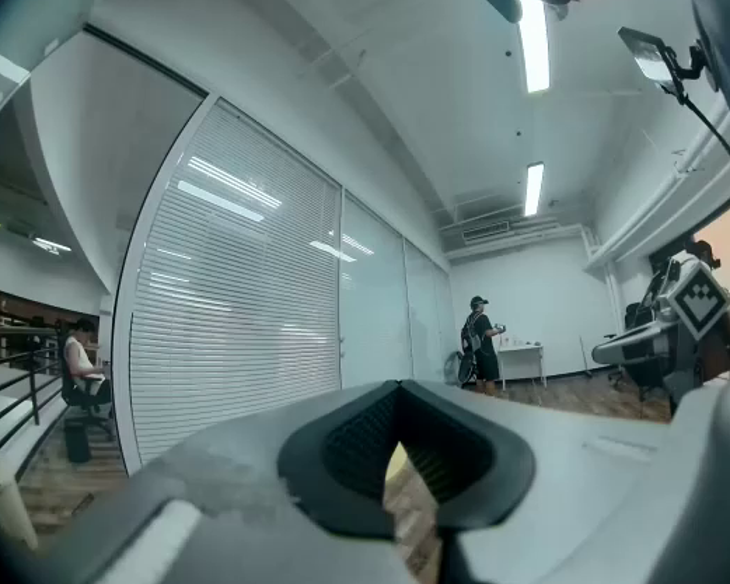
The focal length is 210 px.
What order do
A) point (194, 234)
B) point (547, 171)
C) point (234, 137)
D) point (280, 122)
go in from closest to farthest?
point (194, 234) < point (234, 137) < point (280, 122) < point (547, 171)

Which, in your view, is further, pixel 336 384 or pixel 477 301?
pixel 477 301

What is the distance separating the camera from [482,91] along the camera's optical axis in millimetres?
1408

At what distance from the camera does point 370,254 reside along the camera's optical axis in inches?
74.37

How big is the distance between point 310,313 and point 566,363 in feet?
14.61

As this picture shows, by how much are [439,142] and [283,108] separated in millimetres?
1907

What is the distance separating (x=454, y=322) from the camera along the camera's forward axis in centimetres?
403.8

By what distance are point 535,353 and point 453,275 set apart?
2.30 m

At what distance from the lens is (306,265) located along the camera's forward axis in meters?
1.29

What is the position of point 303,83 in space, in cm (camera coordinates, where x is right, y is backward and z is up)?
(-59.8, -132.5, 180.4)

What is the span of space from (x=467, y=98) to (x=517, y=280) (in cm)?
338.1

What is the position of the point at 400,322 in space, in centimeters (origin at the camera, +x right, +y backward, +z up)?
(35.3, -212.7, -31.8)

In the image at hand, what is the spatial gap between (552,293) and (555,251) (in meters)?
0.86

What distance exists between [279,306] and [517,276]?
4.27 meters

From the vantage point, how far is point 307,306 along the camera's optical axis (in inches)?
49.38

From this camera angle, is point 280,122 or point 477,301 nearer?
point 280,122

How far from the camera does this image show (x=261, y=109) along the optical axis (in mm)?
1036

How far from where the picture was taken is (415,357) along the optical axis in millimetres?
2297

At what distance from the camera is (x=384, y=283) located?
6.597 feet

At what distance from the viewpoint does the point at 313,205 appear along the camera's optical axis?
1.41 metres

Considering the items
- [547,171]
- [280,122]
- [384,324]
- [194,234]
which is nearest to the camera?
[194,234]

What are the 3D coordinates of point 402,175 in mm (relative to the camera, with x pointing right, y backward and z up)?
(554, -2874, 1765)
